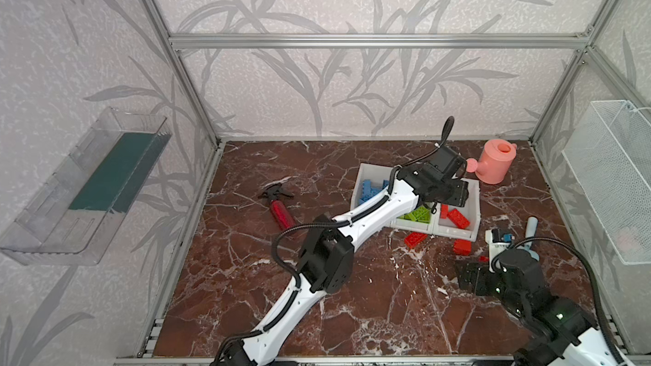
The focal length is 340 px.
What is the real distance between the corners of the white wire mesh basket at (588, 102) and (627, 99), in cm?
10.1
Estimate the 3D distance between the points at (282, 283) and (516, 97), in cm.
95.0
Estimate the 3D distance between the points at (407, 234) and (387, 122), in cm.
43.8
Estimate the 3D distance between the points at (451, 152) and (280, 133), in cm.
73.5
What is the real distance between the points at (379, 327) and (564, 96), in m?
0.91
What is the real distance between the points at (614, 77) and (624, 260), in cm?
46.0
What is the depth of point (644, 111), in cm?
77.6
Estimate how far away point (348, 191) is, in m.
1.08
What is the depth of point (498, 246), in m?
0.72
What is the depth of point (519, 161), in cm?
116.7
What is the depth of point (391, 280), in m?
0.90
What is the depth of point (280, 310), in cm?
63.5
